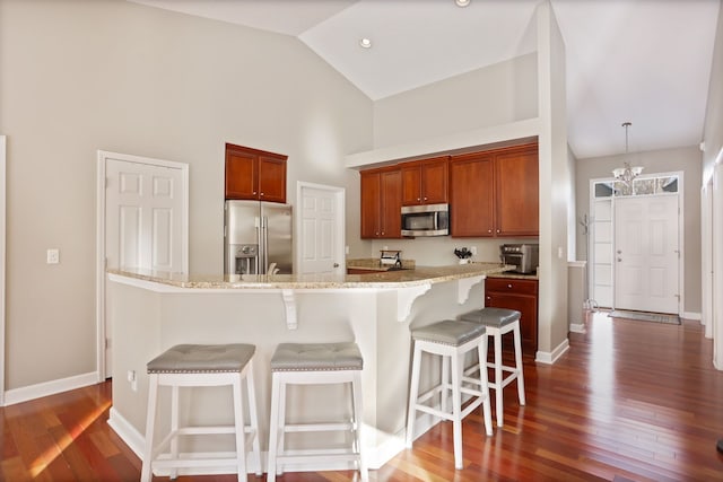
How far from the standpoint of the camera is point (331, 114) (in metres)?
5.35

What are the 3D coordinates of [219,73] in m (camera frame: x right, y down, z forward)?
(-1.54, -1.81, 4.09)

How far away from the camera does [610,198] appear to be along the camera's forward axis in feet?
22.1

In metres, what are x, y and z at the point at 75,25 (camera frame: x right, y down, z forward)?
(-2.39, -1.80, 3.14)

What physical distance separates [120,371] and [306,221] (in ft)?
9.53

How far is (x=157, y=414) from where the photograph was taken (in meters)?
1.97

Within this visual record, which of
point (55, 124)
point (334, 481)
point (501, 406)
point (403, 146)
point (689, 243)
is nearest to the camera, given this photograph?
point (334, 481)

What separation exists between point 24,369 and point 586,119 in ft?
23.1

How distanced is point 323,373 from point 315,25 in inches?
171

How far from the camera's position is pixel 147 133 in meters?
3.57

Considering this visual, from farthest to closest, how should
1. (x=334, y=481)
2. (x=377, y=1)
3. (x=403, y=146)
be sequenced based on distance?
1. (x=403, y=146)
2. (x=377, y=1)
3. (x=334, y=481)

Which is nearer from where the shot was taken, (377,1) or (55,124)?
(55,124)

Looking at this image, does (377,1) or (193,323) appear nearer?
(193,323)

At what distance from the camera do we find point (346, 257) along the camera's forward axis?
5.57 m

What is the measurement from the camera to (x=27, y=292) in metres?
2.98

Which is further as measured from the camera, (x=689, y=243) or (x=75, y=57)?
(x=689, y=243)

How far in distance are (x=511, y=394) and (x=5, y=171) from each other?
4.28 metres

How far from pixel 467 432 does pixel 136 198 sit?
339 centimetres

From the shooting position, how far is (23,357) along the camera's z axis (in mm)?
2957

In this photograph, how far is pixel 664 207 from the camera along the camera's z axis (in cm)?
616

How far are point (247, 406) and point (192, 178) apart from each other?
8.74ft

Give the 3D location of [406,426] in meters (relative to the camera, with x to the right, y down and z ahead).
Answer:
(0.27, 1.13, 2.30)

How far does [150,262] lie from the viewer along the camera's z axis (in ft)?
11.8
